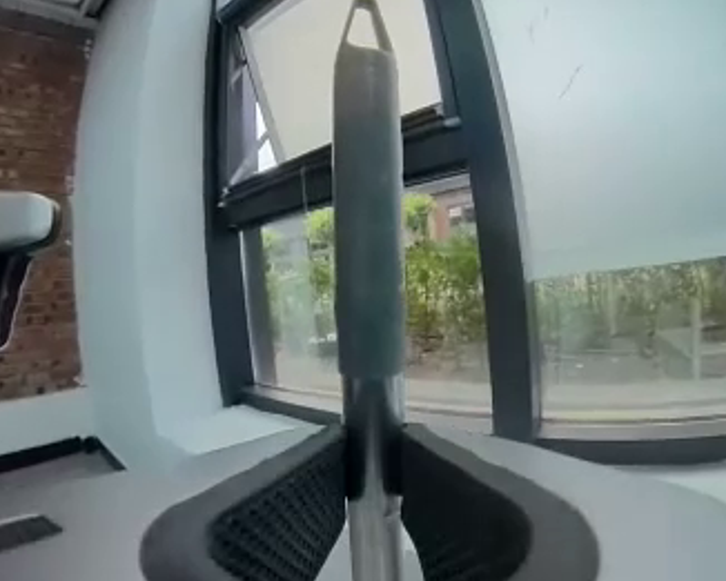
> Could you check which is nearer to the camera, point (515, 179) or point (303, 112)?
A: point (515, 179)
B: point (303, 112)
A: point (515, 179)
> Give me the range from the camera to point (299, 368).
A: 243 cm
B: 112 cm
B: 112 cm
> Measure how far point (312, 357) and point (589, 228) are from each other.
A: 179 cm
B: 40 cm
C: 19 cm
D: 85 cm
D: 85 cm
